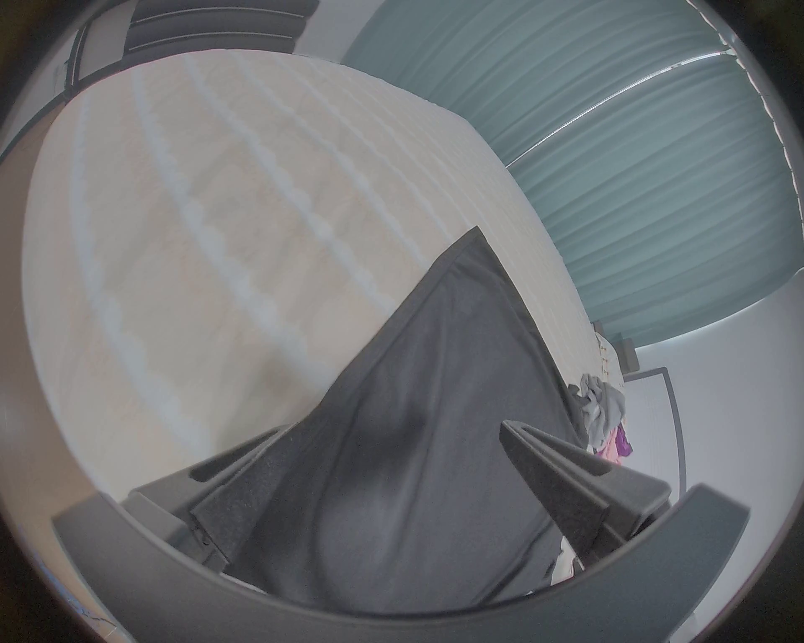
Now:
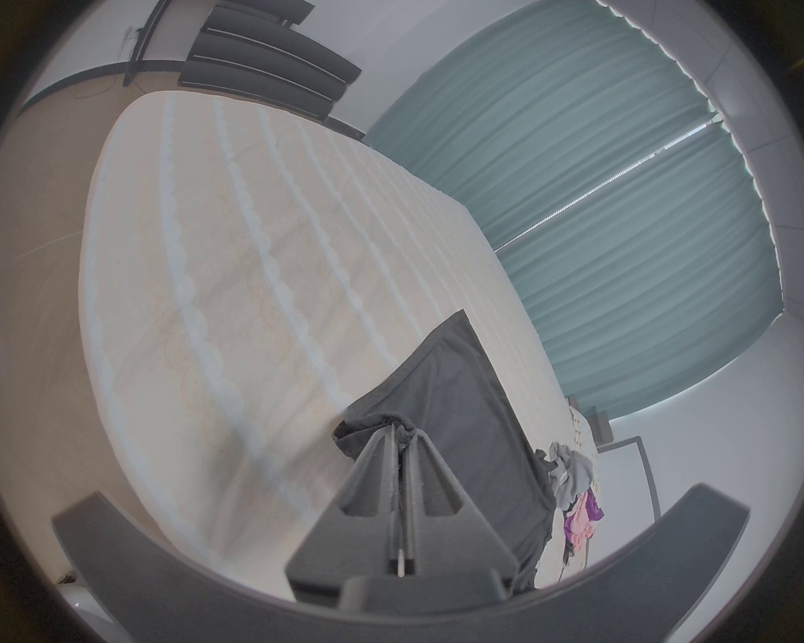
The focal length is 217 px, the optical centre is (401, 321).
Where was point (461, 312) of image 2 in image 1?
[475, 229]
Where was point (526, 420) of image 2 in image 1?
[557, 353]
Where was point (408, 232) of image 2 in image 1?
[394, 141]
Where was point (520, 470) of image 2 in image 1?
[554, 413]
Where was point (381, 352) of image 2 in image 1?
[368, 292]
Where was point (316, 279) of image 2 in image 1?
[261, 209]
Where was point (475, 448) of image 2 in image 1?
[505, 398]
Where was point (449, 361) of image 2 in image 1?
[466, 292]
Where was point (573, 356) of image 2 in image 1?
[598, 279]
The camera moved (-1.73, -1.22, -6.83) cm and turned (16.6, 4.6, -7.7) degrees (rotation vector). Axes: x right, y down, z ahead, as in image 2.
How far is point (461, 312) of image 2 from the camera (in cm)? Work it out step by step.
Match in image 1: (475, 229)
Lens distortion: small
Corrected for the turn = (475, 229) rotated by (-16.6, -4.6, 7.7) degrees = (458, 306)
Shift in y = 306 - 312 = -6 px, too small to triangulate
Depth ≈ 40.1 cm
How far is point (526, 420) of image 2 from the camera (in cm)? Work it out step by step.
Match in image 1: (557, 353)
Lens distortion: too large to triangulate
Depth ≈ 47.2 cm
